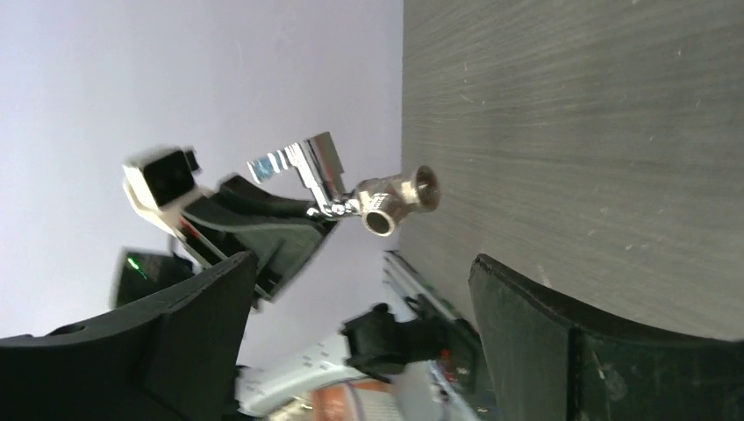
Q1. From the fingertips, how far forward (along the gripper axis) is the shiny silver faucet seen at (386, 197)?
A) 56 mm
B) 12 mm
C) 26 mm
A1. A

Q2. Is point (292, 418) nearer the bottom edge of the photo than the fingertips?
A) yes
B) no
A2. A

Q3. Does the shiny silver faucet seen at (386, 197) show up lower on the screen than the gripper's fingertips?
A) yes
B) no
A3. B

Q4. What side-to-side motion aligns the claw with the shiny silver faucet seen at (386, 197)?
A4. Right by 13 mm

